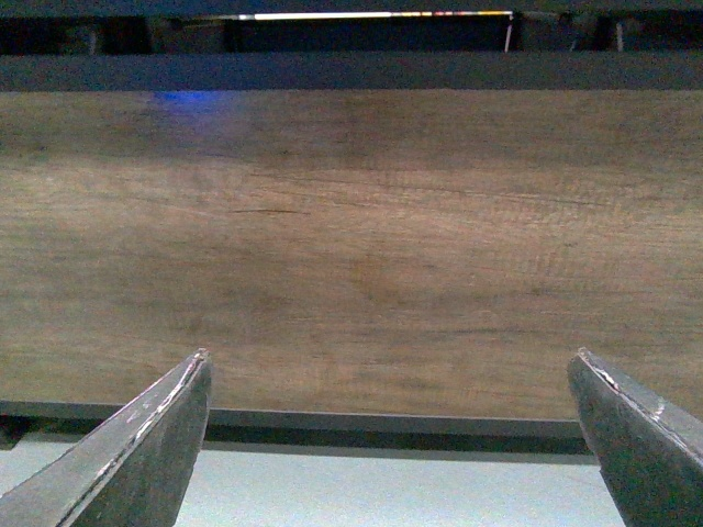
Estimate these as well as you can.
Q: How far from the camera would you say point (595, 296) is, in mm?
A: Depth: 462 mm.
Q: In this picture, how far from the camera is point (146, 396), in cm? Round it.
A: Depth: 8 cm.
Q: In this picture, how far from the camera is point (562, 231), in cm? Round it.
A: I'd estimate 43 cm.
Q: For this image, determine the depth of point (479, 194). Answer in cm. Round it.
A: 41 cm or so.
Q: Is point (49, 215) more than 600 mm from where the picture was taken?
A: no
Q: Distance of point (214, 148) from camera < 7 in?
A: no
